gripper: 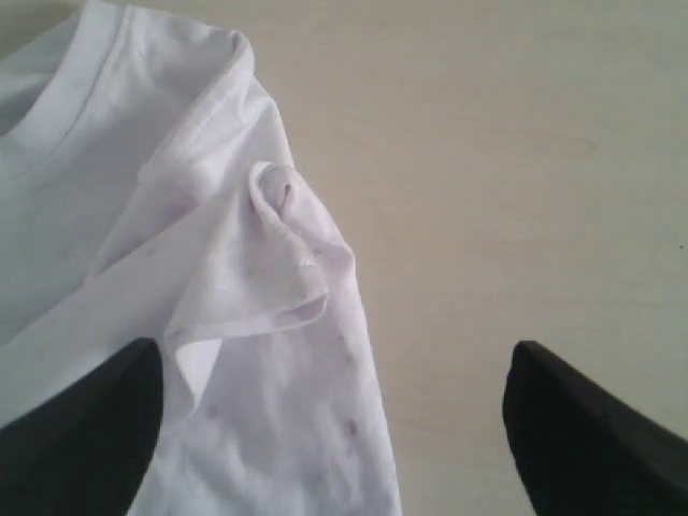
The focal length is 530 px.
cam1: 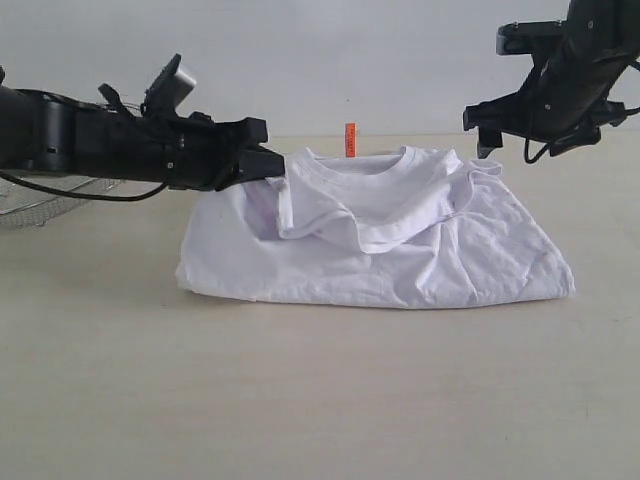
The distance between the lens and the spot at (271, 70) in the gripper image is 9.6 inches.
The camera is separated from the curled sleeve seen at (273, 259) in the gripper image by 7.6 inches.
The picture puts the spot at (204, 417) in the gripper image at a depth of 7.2 inches.
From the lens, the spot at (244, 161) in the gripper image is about 8.7 inches away.
